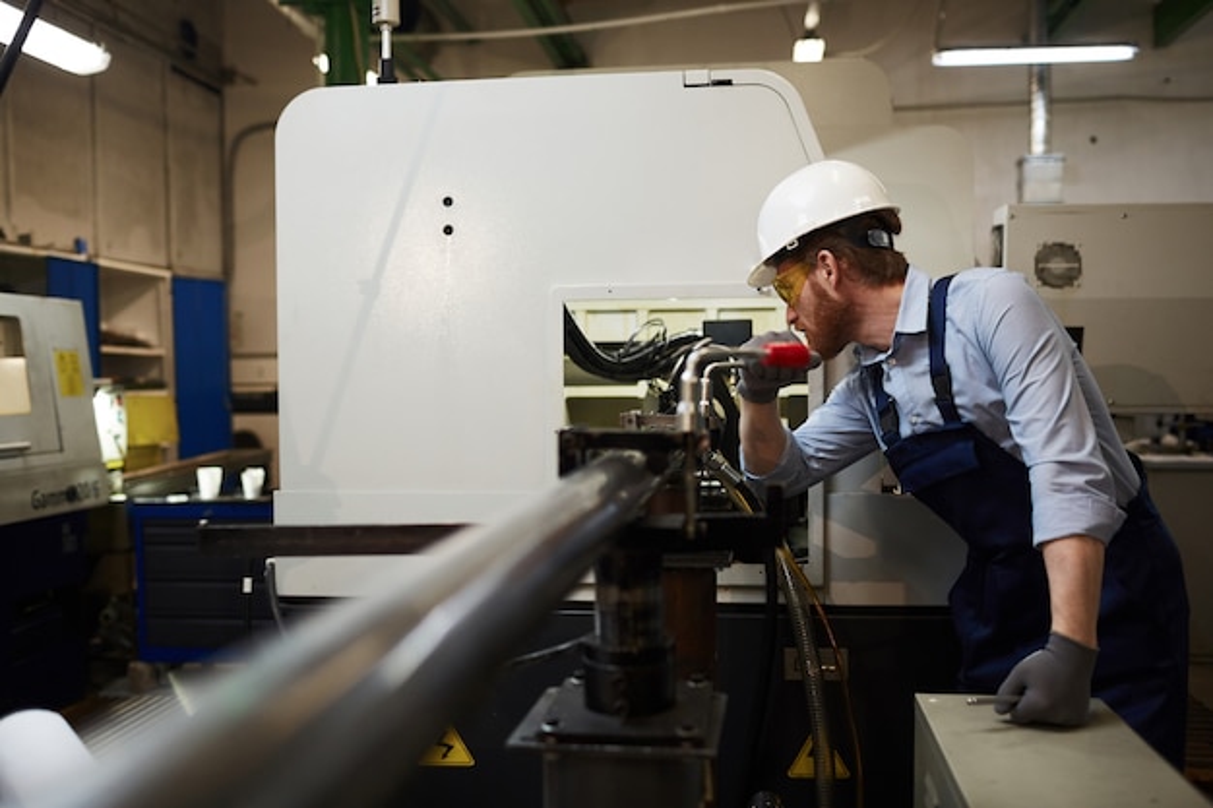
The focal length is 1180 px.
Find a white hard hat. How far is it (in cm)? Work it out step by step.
Location: (812, 208)
Opposite edges: (748, 279), (869, 171)
Span in the image = √((869 - 748)² + (279 - 171)²) = 162 px
Actual span ≈ 28.1 cm
Distance = focal length × actual span / span in the image = 1180 × 28.1 / 162 = 204.7 cm
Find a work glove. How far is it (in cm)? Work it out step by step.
Location: (1051, 684)
Opposite edges: (998, 714), (1097, 652)
Span in the image = √((1097 - 998)² + (714 - 652)²) = 117 px
Actual span ≈ 16.2 cm
Distance = focal length × actual span / span in the image = 1180 × 16.2 / 117 = 163.4 cm
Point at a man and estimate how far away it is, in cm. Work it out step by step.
Location: (977, 458)
Opposite edges: (779, 185), (1181, 766)
Span in the image = √((1181 - 779)² + (766 - 185)²) = 707 px
Actual span ≈ 115.4 cm
Distance = focal length × actual span / span in the image = 1180 × 115.4 / 707 = 192.6 cm
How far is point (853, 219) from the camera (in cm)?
205.1
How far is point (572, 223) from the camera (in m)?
2.296
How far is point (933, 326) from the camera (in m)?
1.954
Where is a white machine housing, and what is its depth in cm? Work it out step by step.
Location: (520, 243)
Opposite edges: (281, 359), (956, 144)
Span in the image = √((956 - 281)² + (359 - 144)²) = 708 px
Actual span ≈ 138.8 cm
Distance = focal length × actual span / span in the image = 1180 × 138.8 / 708 = 231.3 cm
